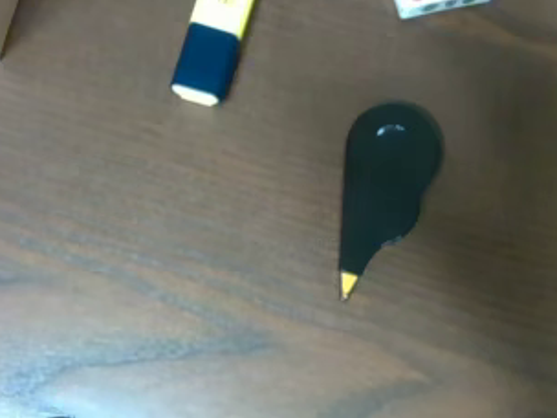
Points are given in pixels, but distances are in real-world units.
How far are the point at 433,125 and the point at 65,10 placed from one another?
0.189m

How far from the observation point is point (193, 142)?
300 mm

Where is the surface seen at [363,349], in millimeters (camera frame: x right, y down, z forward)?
(42, 68, 282)

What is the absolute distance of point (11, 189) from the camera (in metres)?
0.292

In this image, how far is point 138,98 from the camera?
0.994 feet

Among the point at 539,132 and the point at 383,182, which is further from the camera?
the point at 539,132

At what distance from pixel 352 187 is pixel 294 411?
0.110m

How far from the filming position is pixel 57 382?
27.6 centimetres

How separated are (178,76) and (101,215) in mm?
74

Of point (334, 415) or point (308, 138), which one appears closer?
point (334, 415)

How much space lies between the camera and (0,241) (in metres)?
0.287

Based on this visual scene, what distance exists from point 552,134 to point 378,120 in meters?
0.102

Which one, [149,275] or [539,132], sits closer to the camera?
[149,275]

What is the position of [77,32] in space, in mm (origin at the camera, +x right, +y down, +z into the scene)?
(-94, -84, 308)

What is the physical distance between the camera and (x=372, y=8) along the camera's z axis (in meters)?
0.318

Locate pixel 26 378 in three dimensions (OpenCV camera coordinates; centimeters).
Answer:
(-10.9, 7.5, 27.6)

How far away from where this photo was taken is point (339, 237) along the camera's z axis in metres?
0.292

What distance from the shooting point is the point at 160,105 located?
0.303m

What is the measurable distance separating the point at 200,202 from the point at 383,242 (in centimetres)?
9.0

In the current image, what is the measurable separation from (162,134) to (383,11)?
132 mm

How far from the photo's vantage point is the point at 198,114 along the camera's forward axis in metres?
0.303
